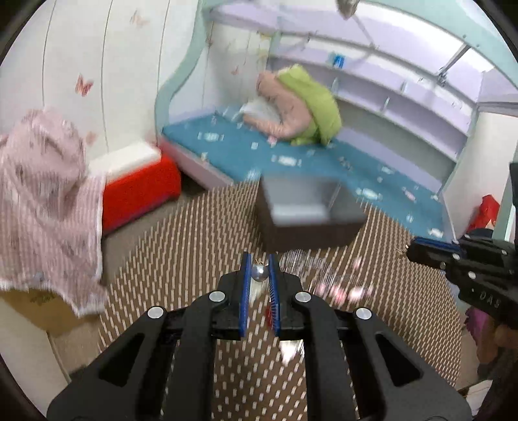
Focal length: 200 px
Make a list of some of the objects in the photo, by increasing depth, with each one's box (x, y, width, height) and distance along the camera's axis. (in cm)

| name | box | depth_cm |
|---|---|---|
| brown open box | [255, 176, 111, 76] | 23.3 |
| red storage box | [102, 154, 79, 81] | 94.5 |
| blue mattress | [163, 113, 280, 126] | 109.0 |
| green pillow | [277, 64, 65, 81] | 118.8 |
| pink pillow | [243, 71, 69, 68] | 119.4 |
| small blue box | [333, 54, 12, 15] | 120.1 |

